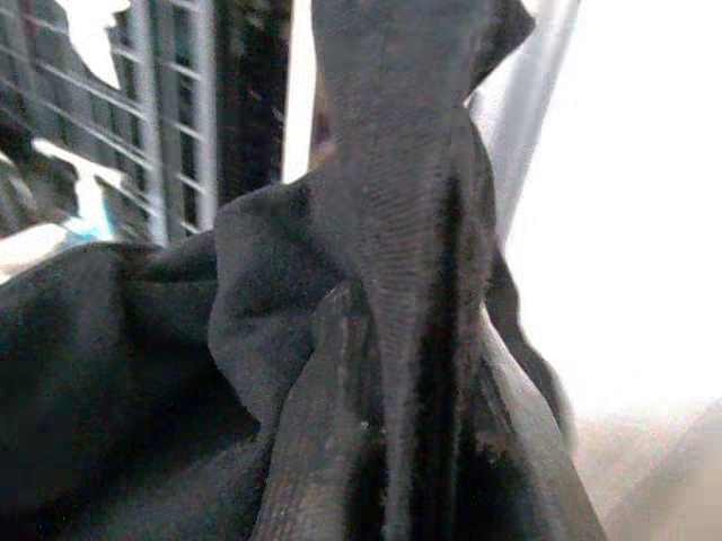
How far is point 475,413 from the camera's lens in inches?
2.39

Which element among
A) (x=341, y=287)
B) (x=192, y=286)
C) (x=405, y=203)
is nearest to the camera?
(x=405, y=203)

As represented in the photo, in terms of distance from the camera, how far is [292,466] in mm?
58

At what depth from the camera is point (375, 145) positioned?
2.39 inches

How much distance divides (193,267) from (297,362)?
37 millimetres

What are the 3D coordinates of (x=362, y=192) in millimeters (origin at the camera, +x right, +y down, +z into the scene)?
(0, -9, 61)

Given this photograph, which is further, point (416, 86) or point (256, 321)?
point (256, 321)

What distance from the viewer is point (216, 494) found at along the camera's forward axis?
79 mm

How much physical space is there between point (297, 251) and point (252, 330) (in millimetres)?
20

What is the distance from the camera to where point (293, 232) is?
4.16 inches

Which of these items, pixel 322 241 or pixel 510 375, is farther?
pixel 322 241

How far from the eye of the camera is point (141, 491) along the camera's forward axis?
9.1 cm

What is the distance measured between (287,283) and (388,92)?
0.174 ft

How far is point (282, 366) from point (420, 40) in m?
0.06

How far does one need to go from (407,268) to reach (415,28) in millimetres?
32

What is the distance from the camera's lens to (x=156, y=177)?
1.03 metres

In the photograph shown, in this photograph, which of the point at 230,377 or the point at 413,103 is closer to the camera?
the point at 413,103

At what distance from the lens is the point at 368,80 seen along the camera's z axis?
0.06 metres

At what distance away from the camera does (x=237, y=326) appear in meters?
0.10

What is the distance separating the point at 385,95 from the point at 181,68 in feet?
3.28

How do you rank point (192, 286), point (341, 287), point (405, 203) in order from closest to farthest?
point (405, 203), point (341, 287), point (192, 286)

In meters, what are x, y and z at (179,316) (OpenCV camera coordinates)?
(-0.040, 0.012, 0.103)

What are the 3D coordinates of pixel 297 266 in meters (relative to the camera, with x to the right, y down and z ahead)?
(-0.014, 0.001, 0.102)
